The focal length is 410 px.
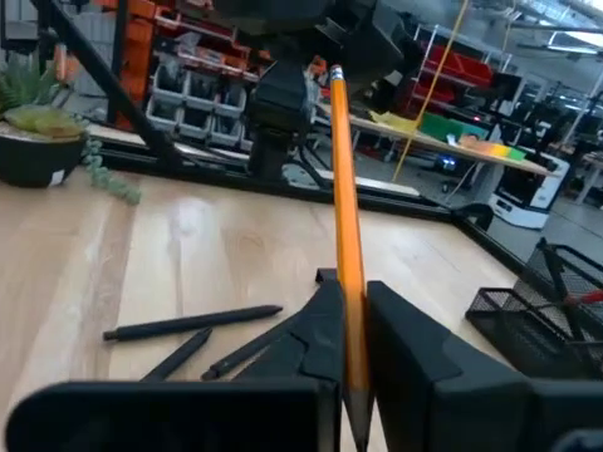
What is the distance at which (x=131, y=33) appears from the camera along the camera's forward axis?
7.215ft

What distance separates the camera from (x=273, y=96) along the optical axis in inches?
21.94

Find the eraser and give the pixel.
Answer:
(337, 73)

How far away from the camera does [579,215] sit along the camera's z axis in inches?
200.11

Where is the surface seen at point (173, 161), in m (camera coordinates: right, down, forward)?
(-0.174, -0.088, 0.561)

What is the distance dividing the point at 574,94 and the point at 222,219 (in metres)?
5.620

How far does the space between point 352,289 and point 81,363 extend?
0.755 ft

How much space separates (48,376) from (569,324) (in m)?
0.448

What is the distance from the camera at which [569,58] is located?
471.9 cm

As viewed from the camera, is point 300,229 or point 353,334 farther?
point 300,229

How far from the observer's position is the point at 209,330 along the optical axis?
31.2cm

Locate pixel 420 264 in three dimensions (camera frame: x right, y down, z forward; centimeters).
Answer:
(16.0, 5.2, 54.5)

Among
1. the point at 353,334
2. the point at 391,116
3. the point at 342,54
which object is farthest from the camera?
the point at 391,116

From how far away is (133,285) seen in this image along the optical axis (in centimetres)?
34.2

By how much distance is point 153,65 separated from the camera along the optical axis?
2.158m

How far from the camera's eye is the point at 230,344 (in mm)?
310

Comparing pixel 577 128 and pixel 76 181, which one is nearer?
pixel 76 181

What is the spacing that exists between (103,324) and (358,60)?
25.5 cm
